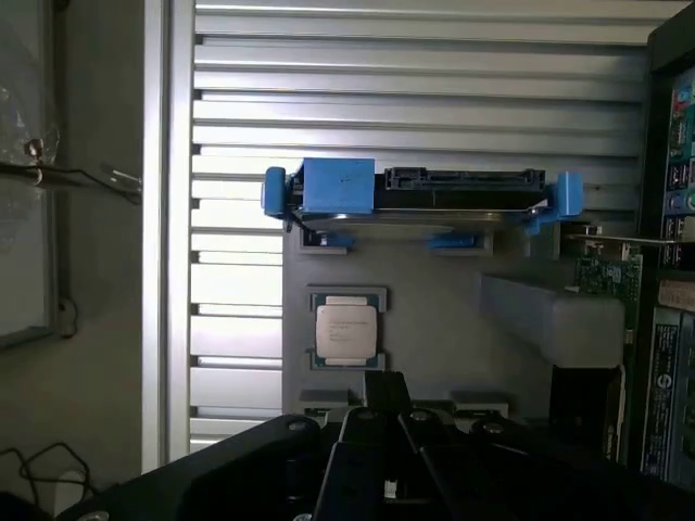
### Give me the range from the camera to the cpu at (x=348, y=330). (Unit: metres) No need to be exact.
approx. 0.30 m

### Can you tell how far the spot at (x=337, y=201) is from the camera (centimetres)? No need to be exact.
approx. 16 cm

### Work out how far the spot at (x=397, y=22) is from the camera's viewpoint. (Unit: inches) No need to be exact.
approx. 12 in

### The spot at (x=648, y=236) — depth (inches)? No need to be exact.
approx. 12 in

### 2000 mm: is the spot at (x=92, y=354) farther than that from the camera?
no

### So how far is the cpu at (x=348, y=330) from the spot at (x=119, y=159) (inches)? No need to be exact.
approx. 41 in

